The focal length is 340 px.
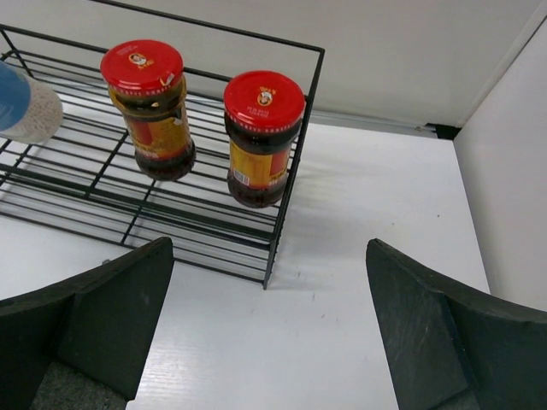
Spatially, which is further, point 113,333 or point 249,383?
point 249,383

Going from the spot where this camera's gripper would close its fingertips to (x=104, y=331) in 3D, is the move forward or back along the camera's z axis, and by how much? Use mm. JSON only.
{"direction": "back", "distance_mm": 57}

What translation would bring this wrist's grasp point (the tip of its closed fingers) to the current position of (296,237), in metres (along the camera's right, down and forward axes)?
(0.029, 0.034, 0.364)

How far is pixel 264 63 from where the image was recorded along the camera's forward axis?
58.0 cm

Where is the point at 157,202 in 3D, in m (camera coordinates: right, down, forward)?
(-0.190, -0.001, 0.517)

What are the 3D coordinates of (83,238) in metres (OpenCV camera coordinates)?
(-0.285, 0.052, 0.479)

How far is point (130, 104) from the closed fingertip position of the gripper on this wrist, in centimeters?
20.2

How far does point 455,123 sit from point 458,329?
685 millimetres

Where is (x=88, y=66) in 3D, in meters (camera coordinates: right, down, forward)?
(-0.365, -0.258, 0.629)

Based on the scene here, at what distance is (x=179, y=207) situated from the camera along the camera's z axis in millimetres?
516

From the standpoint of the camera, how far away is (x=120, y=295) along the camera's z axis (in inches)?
3.98

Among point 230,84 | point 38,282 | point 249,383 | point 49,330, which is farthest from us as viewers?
point 38,282

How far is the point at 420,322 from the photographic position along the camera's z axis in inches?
3.63

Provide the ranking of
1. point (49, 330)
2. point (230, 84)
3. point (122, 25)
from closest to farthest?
point (49, 330), point (230, 84), point (122, 25)

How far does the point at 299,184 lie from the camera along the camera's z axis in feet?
1.847

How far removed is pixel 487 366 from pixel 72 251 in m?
0.526

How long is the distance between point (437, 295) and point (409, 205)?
0.511 m

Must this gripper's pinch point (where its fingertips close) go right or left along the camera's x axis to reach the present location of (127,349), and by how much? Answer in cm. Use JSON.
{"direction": "left", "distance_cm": 4.3}

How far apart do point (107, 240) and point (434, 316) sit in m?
0.489

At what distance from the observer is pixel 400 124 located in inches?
26.29

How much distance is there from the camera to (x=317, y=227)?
0.525 m

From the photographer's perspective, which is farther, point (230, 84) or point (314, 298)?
point (314, 298)

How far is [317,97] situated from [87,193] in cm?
43.8

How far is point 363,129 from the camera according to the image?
65.0 centimetres

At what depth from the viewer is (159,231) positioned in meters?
0.490

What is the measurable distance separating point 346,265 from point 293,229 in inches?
3.77
